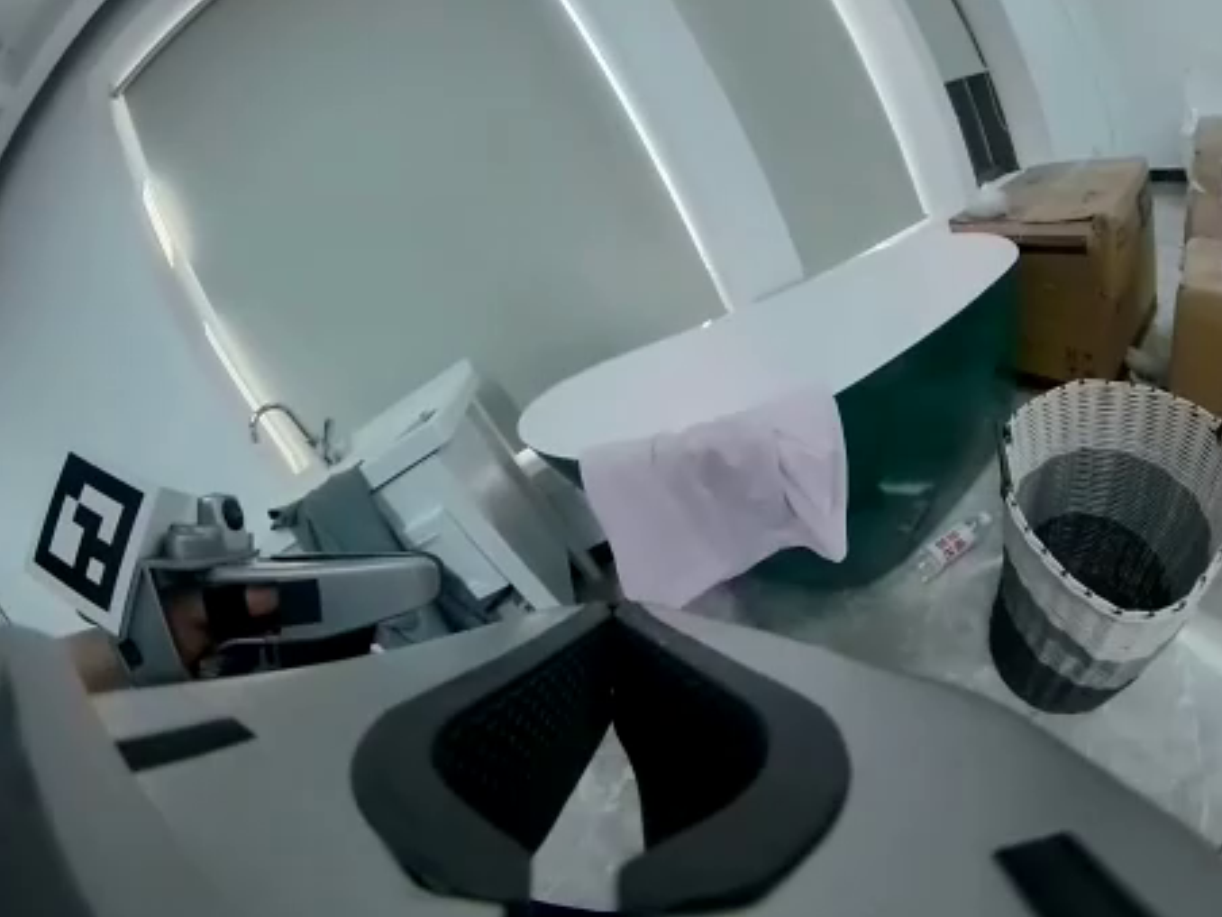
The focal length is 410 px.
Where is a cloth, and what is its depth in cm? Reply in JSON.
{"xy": [725, 488], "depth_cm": 49.5}
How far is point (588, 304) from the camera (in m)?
1.245
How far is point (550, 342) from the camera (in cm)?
125.1
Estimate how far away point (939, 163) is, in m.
1.167
